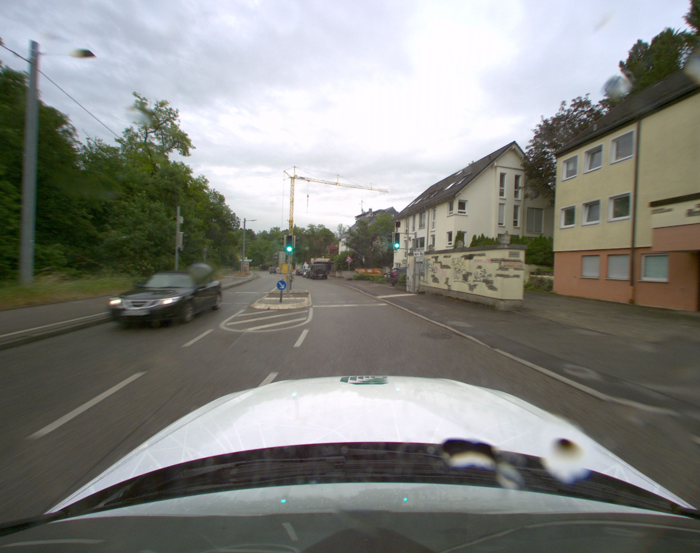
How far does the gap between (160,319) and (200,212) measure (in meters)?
51.1

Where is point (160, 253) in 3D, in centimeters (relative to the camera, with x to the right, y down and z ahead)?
(-1390, -172, 2171)

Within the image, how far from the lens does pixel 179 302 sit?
27.0ft

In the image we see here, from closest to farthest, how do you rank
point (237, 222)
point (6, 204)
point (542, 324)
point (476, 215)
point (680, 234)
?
1. point (542, 324)
2. point (680, 234)
3. point (6, 204)
4. point (476, 215)
5. point (237, 222)

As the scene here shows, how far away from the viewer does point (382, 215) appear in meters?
51.9

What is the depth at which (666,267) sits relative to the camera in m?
10.8

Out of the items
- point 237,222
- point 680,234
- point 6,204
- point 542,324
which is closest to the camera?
point 542,324

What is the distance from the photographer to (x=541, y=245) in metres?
19.5

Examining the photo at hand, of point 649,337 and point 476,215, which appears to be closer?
point 649,337

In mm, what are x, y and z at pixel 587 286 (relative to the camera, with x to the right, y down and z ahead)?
(11933, 498, 14052)

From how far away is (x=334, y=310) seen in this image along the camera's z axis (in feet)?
34.8

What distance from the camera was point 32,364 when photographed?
4.76m

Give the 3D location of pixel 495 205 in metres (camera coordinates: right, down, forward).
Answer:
(13.30, -6.39, 25.69)

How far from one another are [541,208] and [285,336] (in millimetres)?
29432

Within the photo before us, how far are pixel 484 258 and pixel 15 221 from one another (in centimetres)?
1826

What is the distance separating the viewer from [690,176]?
32.3 feet

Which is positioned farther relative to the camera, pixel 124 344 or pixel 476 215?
pixel 476 215

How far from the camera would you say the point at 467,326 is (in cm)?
720

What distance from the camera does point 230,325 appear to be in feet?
25.8

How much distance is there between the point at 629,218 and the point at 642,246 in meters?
1.34

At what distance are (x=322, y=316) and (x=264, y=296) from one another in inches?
277

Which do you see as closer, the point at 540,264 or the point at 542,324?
the point at 542,324

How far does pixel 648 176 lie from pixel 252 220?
145 feet
